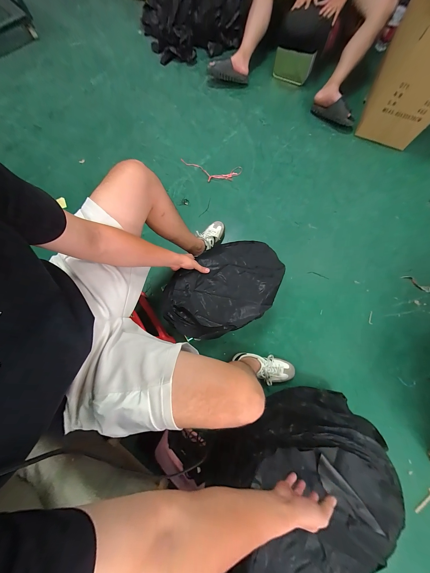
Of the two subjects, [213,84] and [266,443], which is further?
[213,84]

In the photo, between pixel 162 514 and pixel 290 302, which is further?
pixel 290 302

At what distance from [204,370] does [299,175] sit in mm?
1182

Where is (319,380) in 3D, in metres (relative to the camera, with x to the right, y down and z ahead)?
(0.451, 0.406, 0.830)

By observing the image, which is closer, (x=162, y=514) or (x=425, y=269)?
(x=162, y=514)

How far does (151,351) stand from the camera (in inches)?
17.26

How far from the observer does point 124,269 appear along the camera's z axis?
53.3cm

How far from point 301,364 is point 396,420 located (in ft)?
1.39

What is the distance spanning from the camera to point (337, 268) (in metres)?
0.95

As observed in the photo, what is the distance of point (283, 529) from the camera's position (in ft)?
1.14

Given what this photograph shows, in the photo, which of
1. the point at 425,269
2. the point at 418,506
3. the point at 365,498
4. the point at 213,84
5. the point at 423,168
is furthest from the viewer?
the point at 213,84

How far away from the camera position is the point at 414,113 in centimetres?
96.7

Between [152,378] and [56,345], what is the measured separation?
0.17 meters

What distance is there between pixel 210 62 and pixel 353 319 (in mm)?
1745

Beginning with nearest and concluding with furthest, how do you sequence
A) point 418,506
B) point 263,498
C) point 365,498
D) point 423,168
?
point 263,498
point 365,498
point 418,506
point 423,168

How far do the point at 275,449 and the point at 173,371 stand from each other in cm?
40.6

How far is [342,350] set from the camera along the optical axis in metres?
0.86

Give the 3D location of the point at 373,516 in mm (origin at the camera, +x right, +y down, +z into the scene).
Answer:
(370, 538, 446)

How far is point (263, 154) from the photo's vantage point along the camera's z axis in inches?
44.84

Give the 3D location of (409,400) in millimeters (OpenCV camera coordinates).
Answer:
(815, 480, 803)

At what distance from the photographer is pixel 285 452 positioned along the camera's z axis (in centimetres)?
51.7

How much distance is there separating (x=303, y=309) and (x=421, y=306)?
1.789 ft

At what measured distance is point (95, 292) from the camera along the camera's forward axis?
0.46 meters
